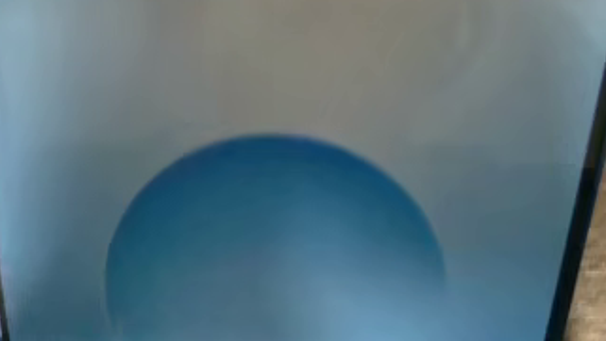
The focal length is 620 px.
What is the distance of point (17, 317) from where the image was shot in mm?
80

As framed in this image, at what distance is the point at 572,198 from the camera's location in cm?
7.4

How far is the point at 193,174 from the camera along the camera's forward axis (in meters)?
0.073

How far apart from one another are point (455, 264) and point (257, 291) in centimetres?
2.5

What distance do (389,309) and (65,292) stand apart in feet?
0.138

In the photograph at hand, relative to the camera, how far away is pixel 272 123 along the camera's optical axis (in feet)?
0.233

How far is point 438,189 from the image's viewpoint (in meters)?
0.074

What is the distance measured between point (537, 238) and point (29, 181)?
0.205ft

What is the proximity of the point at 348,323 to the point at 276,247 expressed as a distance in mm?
14

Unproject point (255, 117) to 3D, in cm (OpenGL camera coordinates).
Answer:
(-0.5, 0.6, -7.1)

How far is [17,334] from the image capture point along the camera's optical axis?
8.0cm

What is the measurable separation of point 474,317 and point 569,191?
0.065 feet

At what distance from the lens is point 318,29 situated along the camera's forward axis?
6.8cm

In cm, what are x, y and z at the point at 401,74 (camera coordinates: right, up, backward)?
(1.1, 1.1, -6.9)

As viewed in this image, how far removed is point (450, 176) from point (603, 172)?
0.025 meters

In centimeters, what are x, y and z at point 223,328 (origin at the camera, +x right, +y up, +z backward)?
(-1.0, -2.1, -7.9)

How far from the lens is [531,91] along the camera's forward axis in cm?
7.0

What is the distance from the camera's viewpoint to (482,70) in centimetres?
6.9
